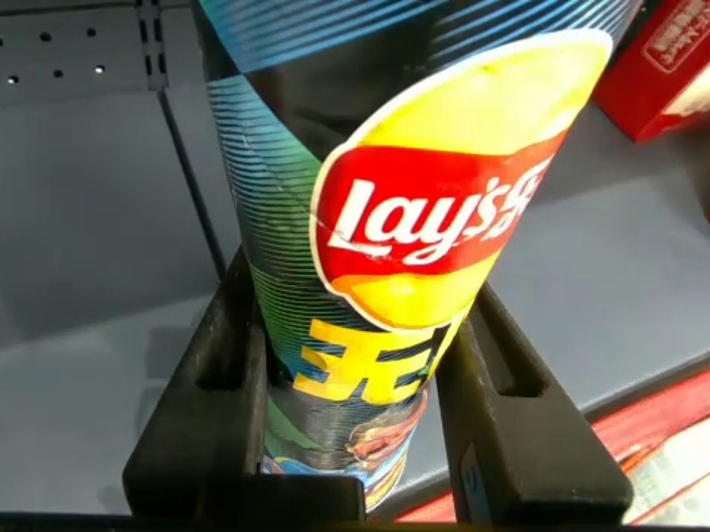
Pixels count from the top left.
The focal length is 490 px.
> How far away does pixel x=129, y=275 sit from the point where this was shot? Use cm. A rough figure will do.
The camera sees pixel x=129, y=275 at a depth of 25 centimeters.
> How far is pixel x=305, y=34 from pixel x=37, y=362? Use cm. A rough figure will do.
The vector from pixel x=305, y=34 to pixel x=37, y=362 has a length of 23 centimeters.
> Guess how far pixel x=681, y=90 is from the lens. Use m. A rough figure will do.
From the viewpoint of this photo, pixel x=681, y=90 is 0.36 meters away.
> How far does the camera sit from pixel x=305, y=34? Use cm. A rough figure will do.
The z-distance from the camera to pixel x=305, y=34 is 4 centimeters.
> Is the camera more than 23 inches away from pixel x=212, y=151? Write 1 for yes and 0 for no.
0
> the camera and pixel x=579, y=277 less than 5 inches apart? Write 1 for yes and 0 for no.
0
